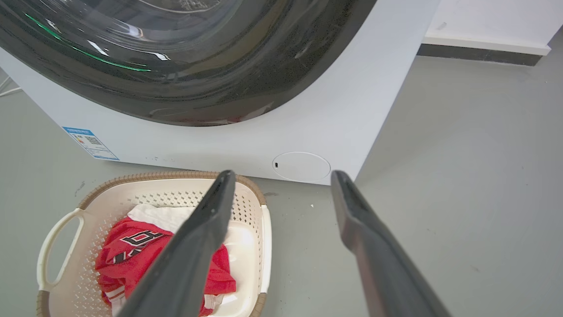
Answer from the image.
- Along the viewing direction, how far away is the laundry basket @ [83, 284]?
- ~365 millimeters.
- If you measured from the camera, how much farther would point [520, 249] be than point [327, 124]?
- ~100 millimeters.
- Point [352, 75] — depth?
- ~300 millimeters.
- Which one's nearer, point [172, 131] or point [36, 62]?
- Point [36, 62].
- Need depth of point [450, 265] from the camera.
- ~463 millimeters.
